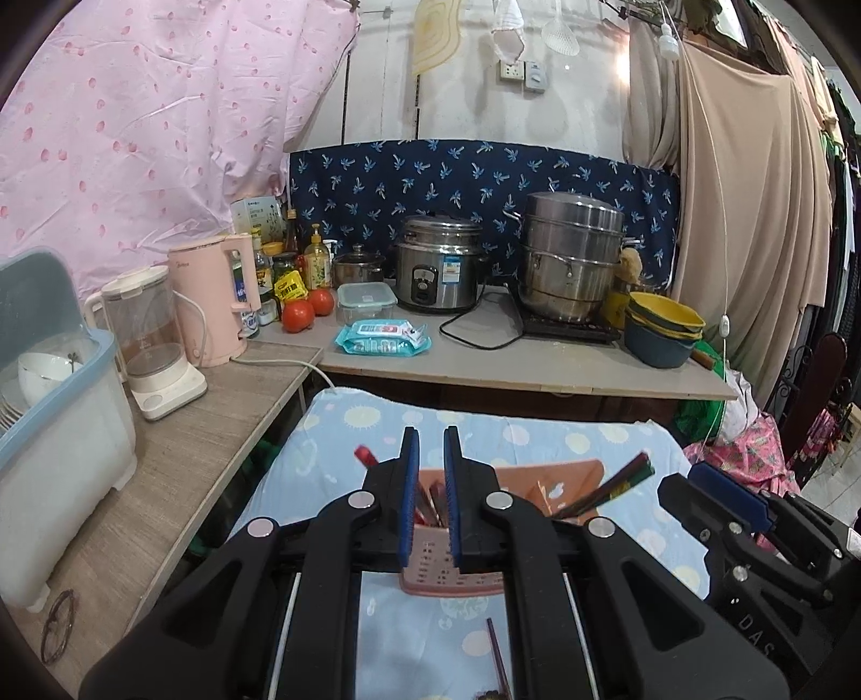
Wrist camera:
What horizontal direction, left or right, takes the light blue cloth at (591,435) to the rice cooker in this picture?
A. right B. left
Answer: B
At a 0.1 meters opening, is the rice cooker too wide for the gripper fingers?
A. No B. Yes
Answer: B
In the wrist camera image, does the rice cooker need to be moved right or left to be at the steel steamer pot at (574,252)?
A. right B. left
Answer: A
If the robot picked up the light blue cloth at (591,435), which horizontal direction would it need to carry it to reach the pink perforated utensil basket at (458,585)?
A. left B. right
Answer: A
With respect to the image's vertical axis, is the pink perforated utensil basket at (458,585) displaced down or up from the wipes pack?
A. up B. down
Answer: B
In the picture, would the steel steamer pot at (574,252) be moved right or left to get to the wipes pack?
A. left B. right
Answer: A
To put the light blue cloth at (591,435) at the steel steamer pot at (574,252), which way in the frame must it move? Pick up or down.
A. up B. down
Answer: A
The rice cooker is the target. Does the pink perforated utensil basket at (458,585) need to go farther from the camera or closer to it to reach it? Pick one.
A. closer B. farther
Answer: B
